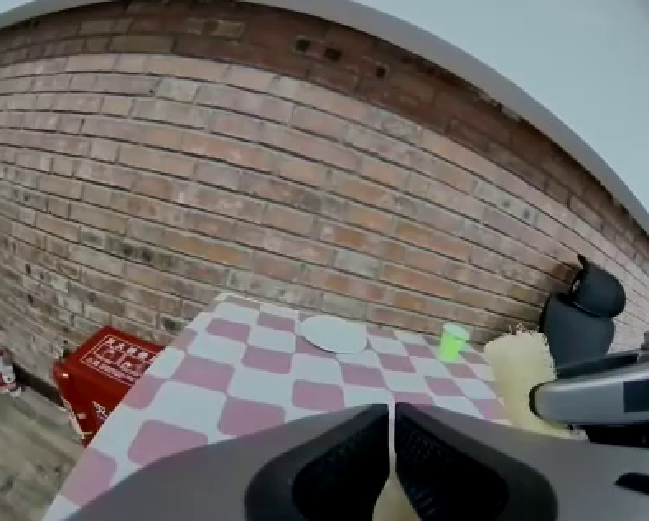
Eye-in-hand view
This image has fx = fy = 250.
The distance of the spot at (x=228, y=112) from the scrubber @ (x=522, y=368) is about 71.4 cm.
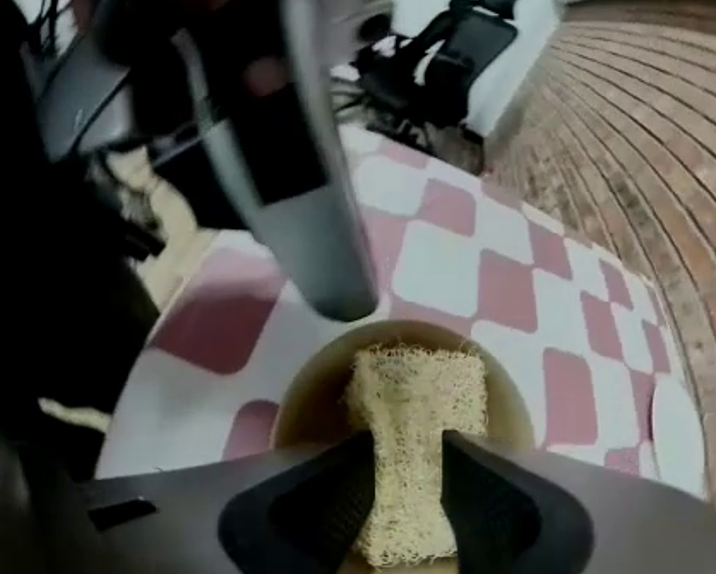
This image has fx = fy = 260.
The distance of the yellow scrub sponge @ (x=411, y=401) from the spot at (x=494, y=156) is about 205.0 cm.
